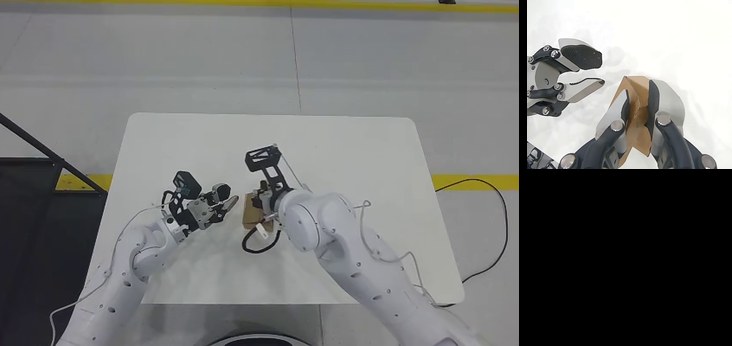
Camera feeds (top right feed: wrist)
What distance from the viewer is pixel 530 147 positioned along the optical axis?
103.3 centimetres

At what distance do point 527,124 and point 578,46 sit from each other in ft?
0.985

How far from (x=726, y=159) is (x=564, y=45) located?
0.319 metres

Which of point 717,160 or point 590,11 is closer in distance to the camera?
point 717,160

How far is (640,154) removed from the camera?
0.891ft

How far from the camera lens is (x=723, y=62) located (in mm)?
222

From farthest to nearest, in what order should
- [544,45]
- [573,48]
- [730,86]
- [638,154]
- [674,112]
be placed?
[544,45], [638,154], [730,86], [573,48], [674,112]

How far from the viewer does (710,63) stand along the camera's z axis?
228mm

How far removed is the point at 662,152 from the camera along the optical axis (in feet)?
0.275

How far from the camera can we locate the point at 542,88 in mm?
175

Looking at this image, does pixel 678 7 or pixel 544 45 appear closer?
pixel 678 7

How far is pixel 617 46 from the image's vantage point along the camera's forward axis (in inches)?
10.91

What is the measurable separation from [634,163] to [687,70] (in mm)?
213

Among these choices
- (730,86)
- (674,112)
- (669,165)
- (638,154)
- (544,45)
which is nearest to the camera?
(669,165)

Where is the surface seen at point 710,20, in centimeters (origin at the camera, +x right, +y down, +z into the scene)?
(14.5, -11.5, 22.5)

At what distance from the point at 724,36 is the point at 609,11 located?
0.753ft

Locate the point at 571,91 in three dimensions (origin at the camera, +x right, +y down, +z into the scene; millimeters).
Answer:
(-70, 10, 165)

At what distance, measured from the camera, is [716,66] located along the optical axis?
0.739 feet

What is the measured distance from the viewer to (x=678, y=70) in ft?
0.804

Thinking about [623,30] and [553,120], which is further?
[553,120]

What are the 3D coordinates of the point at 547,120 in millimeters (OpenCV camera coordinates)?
(-195, 87, 330)

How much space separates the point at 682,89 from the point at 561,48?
20.2 centimetres

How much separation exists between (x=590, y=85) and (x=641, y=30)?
0.526ft
